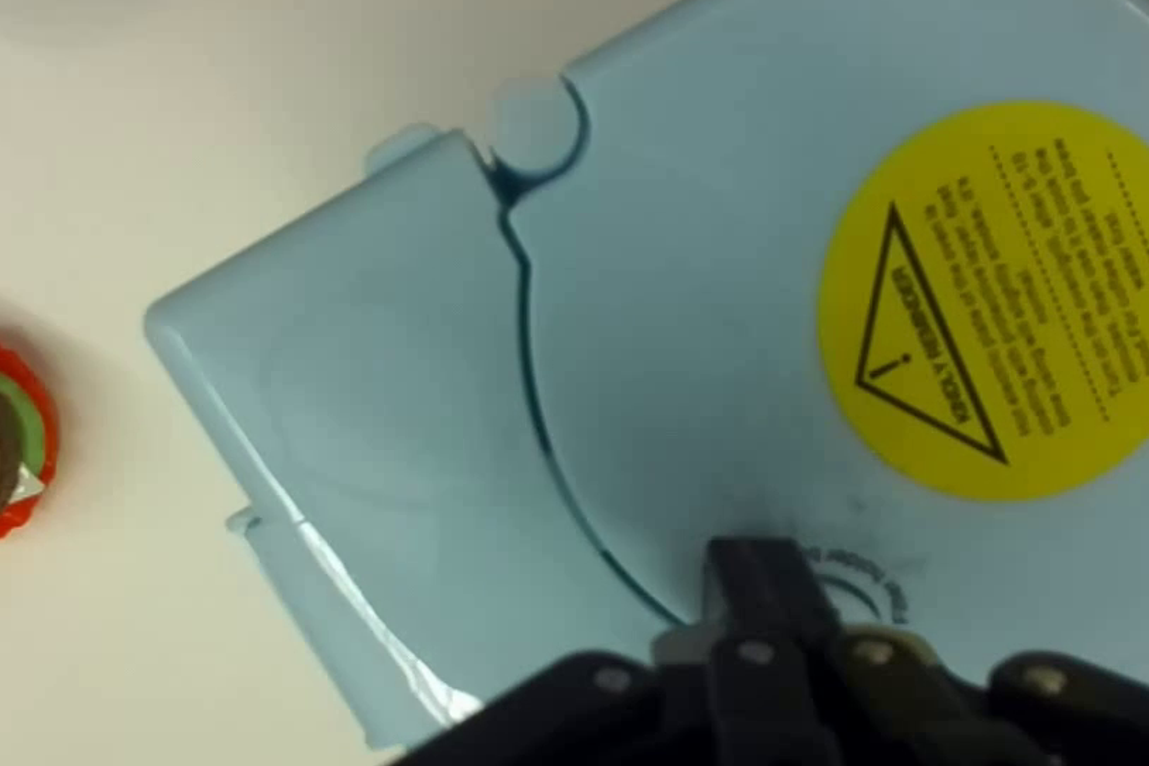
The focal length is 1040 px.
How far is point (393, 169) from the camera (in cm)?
16.5
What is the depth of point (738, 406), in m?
0.17
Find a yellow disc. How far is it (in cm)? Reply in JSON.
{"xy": [1014, 308], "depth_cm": 17.0}
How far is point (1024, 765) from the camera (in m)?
0.10
